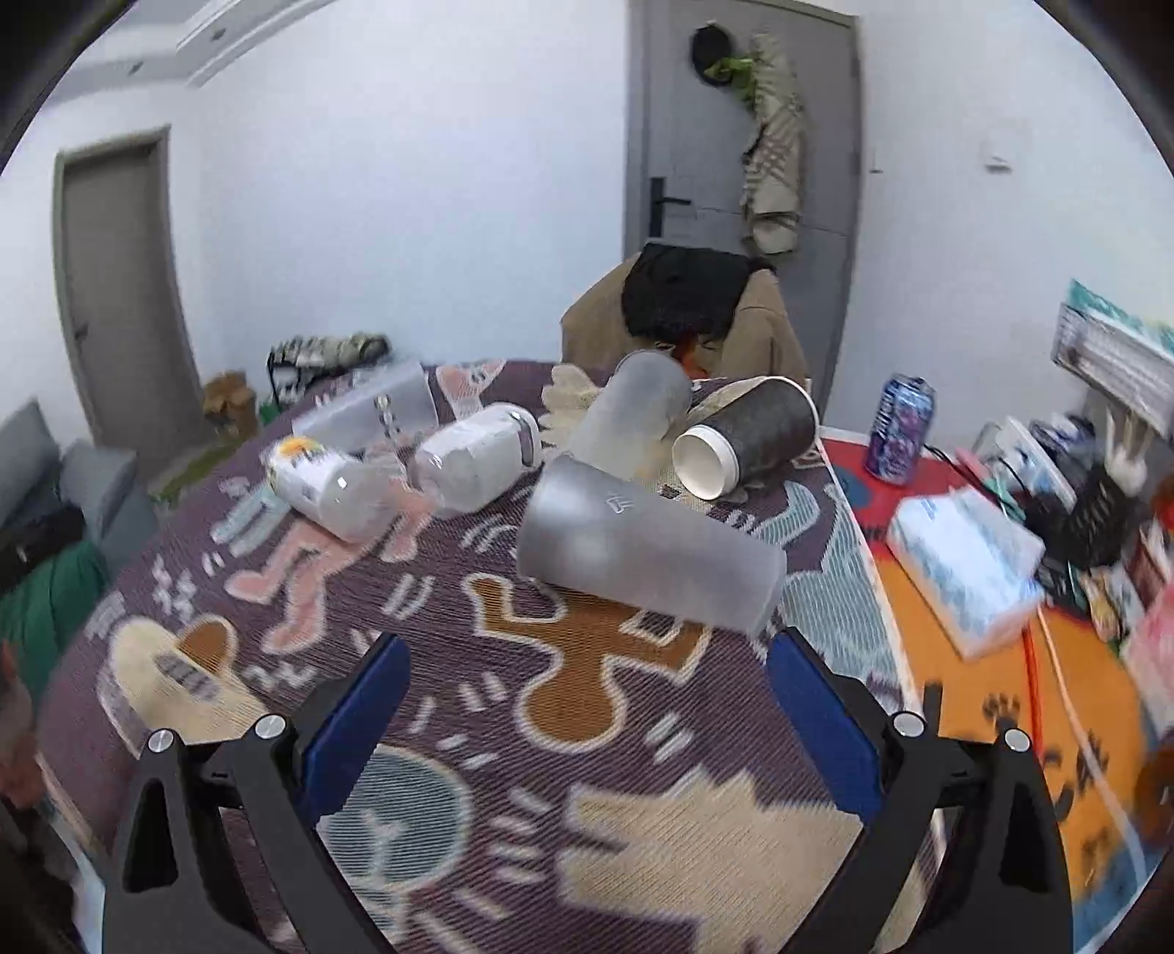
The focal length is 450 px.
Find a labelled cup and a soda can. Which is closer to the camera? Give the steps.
Labelled cup: at (596, 534), depth: about 25.3 cm
Soda can: at (907, 398), depth: about 36.6 cm
Comparison: 25.3 < 36.6
Closer: labelled cup
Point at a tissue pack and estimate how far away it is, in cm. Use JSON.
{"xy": [972, 561], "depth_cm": 24.0}
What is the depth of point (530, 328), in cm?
172.7
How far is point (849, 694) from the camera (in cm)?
7.5
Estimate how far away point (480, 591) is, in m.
0.29
